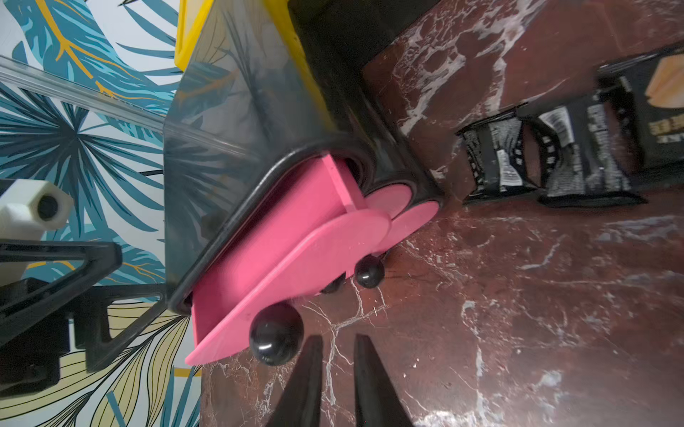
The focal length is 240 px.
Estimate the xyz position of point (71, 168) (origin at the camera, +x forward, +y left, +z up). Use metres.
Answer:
(0.513, 0.565, 0.084)

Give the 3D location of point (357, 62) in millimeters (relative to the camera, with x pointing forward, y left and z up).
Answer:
(319, -29, 182)

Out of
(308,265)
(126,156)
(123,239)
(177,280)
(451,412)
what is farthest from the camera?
(126,156)

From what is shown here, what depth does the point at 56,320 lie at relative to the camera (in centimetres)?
19.2

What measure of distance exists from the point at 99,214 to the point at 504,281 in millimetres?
736

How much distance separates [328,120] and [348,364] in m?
0.266

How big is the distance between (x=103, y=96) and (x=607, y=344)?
896 mm

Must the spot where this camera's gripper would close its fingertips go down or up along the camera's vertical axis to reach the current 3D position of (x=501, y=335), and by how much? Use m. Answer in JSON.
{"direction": "down", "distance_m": 0.043}

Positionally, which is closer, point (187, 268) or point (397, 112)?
point (187, 268)

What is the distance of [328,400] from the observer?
29.2cm

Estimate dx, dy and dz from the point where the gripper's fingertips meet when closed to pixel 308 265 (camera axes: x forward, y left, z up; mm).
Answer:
(24, 14, 25)

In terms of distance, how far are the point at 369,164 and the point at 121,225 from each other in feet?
2.182

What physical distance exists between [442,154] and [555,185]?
95mm

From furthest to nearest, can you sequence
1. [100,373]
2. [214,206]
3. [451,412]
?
[100,373], [451,412], [214,206]

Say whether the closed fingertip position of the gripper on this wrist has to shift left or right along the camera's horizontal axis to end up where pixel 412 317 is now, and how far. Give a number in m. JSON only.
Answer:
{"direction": "right", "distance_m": 0.076}

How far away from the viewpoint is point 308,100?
120mm

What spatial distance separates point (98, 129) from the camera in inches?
22.18

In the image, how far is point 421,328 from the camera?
0.233 m

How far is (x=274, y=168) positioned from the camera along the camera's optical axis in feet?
0.356

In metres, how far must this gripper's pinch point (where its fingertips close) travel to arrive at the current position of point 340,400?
0.243

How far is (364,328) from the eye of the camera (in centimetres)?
27.3

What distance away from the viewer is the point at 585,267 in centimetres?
16.7

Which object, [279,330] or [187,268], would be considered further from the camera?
[187,268]

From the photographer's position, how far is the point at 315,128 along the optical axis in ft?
0.359

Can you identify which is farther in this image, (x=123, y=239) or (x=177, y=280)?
(x=123, y=239)

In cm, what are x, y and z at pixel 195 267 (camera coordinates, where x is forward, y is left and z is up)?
(15.1, 8.8, -3.3)

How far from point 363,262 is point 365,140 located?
0.137 meters
